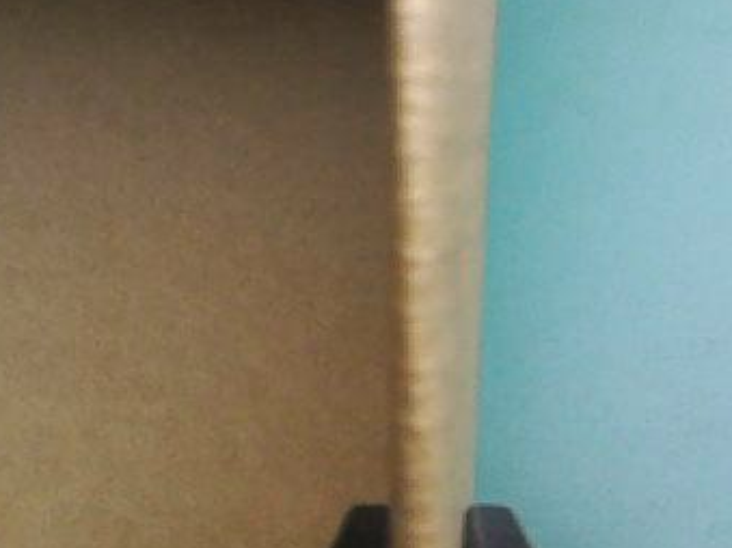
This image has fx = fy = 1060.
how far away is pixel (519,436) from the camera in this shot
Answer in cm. Around 40.9 cm
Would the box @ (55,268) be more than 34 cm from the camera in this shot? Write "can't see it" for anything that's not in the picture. No
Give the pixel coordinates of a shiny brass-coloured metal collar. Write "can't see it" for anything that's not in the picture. can't see it
